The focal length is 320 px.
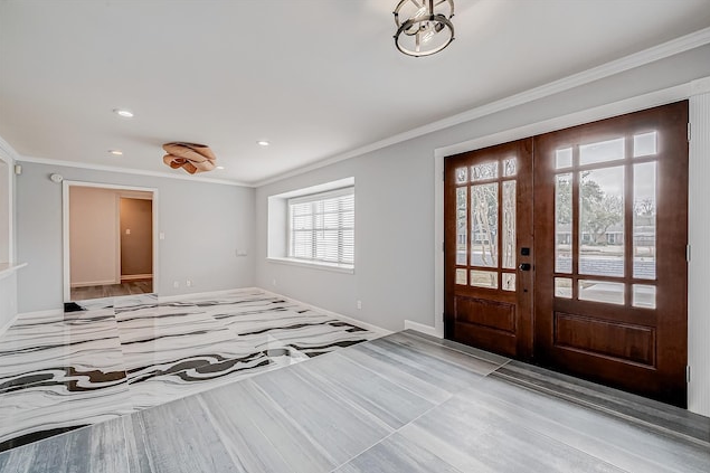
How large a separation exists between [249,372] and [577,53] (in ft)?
12.1

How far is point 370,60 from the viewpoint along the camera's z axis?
2.28 meters

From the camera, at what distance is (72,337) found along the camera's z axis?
401 cm

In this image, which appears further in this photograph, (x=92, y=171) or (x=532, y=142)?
(x=92, y=171)

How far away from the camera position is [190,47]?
2082 millimetres

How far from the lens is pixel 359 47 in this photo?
211 centimetres

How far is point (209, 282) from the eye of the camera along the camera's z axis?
22.1 ft

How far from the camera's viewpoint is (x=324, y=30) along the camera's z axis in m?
1.94

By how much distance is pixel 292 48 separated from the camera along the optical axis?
2.11 metres

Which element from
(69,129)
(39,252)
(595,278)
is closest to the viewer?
(595,278)

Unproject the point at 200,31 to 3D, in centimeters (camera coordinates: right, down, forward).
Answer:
(-94, -125, 192)

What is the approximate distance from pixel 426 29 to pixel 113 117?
332cm

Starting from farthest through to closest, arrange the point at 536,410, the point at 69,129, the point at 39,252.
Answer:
the point at 39,252
the point at 69,129
the point at 536,410

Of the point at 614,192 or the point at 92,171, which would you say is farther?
the point at 92,171

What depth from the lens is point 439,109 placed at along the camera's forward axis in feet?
10.3

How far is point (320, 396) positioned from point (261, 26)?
2.48 meters

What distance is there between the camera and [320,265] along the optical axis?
212 inches

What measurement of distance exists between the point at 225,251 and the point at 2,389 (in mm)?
4453

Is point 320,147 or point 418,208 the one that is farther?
point 320,147

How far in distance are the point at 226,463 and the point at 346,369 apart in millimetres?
1243

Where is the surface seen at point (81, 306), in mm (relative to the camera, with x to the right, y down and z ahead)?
(-4749, 1221, 5466)

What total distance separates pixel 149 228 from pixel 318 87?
8605 mm

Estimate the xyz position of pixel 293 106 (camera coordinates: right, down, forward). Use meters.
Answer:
(-0.60, -1.26, 3.06)
